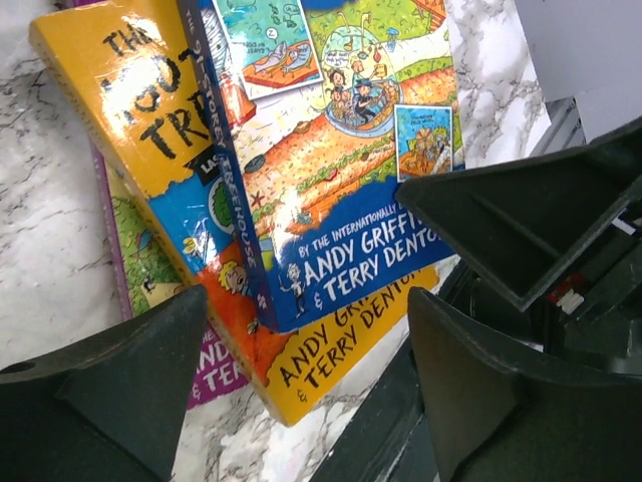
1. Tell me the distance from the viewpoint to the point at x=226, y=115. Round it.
Estimated at 0.15 m.
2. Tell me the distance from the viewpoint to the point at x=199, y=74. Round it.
Estimated at 0.16 m.
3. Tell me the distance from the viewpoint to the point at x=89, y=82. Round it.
Estimated at 0.14 m.
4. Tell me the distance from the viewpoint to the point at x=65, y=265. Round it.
Estimated at 0.17 m.
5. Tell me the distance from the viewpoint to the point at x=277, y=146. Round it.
Estimated at 0.16 m.
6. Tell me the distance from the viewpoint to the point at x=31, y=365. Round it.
Estimated at 0.08 m.
